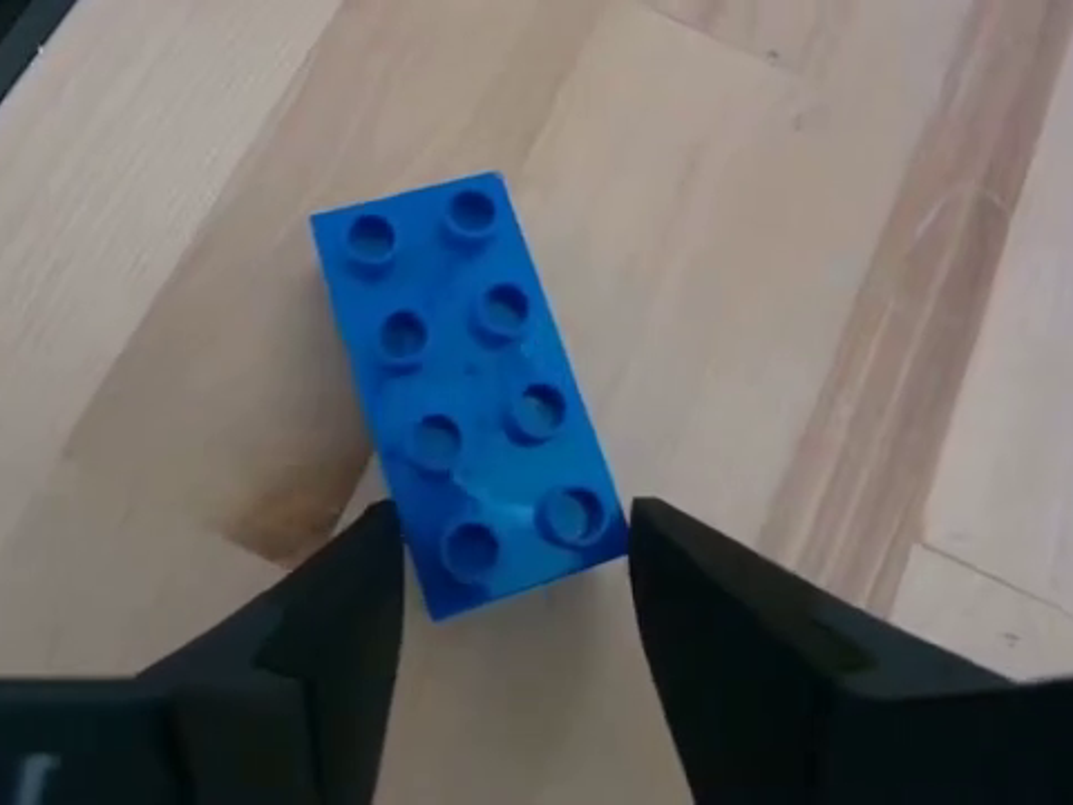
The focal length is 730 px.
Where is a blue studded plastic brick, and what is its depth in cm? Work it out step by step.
Location: (477, 421)
Edge pixels: (405, 192), (533, 583)
Span in the image = sqrt((533 - 405)^2 + (583 - 192)^2) = 411 px
Physical span ≈ 6.1 cm
Distance = focal length * physical span / span in the image = 730 * 6.1 / 411 = 10.8 cm
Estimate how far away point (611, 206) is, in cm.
14.1
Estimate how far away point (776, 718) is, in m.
0.065
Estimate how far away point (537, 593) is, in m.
0.123
